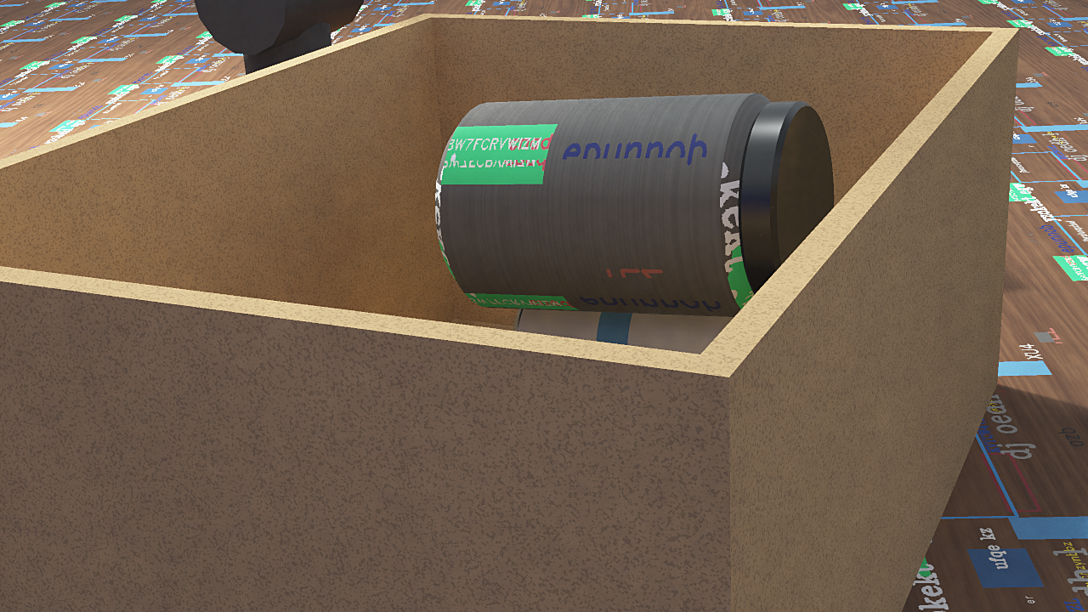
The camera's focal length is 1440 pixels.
(1) For this image, determine the depth of the jar at pixel x=630, y=201. (in cm) Format: JSON
Solution: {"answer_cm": 54.8}
(2) For this image, determine the depth of the point at x=400, y=378. (in cm) Format: JSON
Solution: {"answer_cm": 33.3}
(3) For this image, determine the depth of the point at x=331, y=490. (in cm) Format: JSON
Solution: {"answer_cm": 35.5}
(4) For this image, determine the depth of the point at x=591, y=608. (in cm) Format: JSON
Solution: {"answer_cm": 33.3}
(5) For this image, determine the depth of the point at x=678, y=375. (in cm) Format: JSON
Solution: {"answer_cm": 30.1}
(6) For this image, determine the depth of the point at x=543, y=227. (in cm) Format: JSON
Solution: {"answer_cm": 56.7}
(7) How far are the point at x=331, y=490 and the jar at pixel x=630, y=201 from each other, in cm? Format: JSON
Solution: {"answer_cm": 22.8}
(8) How far away from the viewer does the point at x=275, y=292 sit, in cm? Format: JSON
Solution: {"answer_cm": 64.6}
